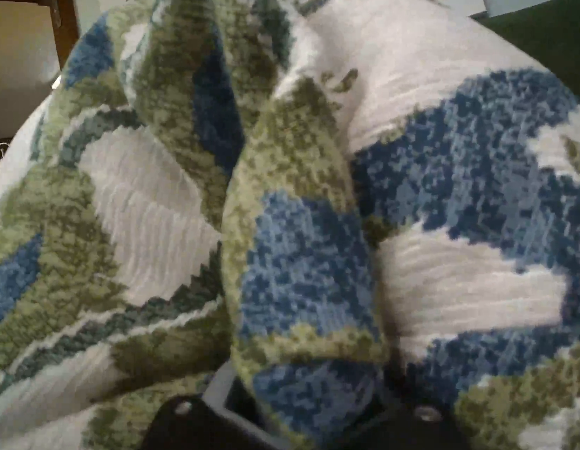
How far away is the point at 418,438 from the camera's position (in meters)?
0.064

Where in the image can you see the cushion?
[298, 244]

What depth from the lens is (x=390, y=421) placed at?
0.070 meters

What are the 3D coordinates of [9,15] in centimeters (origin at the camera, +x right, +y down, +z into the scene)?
(-192.4, -145.8, 196.2)

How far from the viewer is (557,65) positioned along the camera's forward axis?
47.7cm

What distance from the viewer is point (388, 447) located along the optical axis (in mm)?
62

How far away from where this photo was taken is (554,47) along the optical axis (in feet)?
1.581

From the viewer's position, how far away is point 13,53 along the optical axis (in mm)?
2418

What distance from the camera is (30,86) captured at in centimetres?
307.5

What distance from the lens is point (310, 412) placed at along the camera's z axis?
0.227 ft
